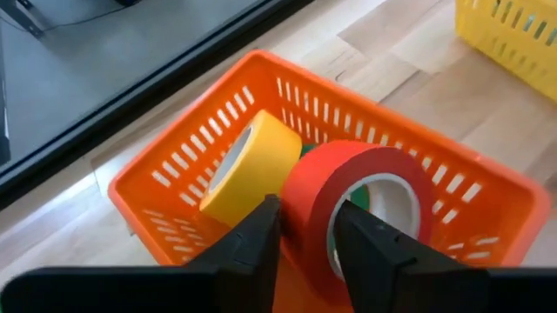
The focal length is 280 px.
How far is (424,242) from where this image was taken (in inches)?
4.44

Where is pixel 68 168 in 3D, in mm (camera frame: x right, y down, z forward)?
(-179, 7, 234)

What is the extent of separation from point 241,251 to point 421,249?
0.135 ft

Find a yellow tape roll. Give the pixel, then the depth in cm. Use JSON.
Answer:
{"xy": [252, 165], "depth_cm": 13.0}

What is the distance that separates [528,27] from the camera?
156mm

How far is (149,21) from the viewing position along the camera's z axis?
1.956 metres

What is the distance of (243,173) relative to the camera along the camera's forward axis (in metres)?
0.128

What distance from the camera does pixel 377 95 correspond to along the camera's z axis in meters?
0.202

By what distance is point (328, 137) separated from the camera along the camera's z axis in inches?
6.48

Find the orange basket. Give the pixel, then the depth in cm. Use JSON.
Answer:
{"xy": [174, 188], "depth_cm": 16.5}

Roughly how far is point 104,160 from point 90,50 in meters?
2.216

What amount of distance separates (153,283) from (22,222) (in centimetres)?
26.2

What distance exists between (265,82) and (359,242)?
12.1 centimetres

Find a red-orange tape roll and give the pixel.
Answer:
(353, 196)

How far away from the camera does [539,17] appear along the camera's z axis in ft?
0.480

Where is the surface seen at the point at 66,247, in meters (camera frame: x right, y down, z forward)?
(-0.152, 0.062, 0.197)

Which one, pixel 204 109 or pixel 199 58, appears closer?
pixel 204 109

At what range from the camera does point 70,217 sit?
0.209 meters

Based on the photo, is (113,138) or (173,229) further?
(113,138)

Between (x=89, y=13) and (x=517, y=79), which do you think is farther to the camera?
(x=89, y=13)
